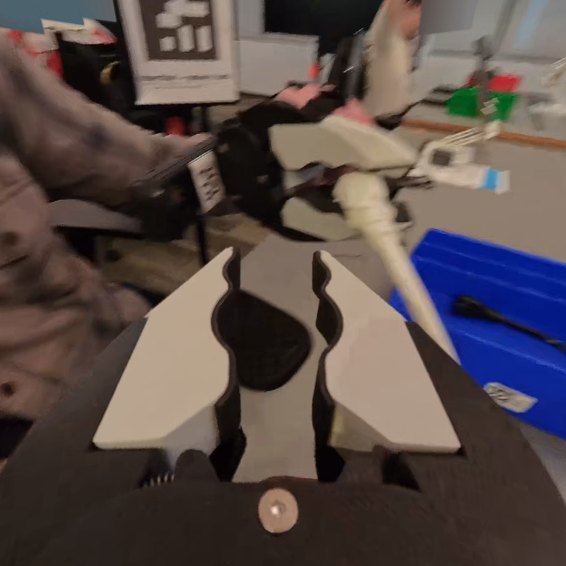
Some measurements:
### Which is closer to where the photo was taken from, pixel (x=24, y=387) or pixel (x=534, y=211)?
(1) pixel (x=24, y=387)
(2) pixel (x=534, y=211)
(1) pixel (x=24, y=387)

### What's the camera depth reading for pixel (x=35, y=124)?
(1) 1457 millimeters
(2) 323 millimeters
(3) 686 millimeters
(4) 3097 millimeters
(2) 323 millimeters

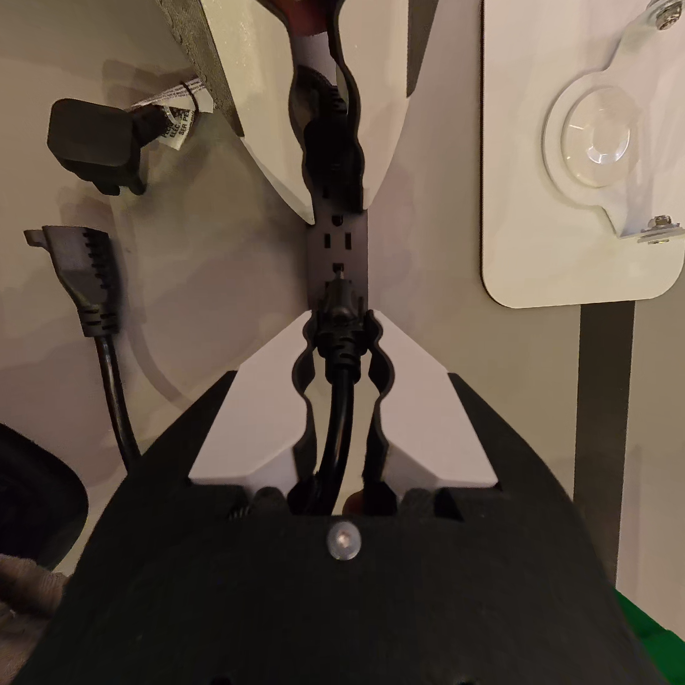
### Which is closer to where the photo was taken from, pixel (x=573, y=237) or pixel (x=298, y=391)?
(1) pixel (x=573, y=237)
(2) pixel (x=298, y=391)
(2) pixel (x=298, y=391)

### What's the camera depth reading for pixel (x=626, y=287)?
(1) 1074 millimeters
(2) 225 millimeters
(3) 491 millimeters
(2) 225 millimeters

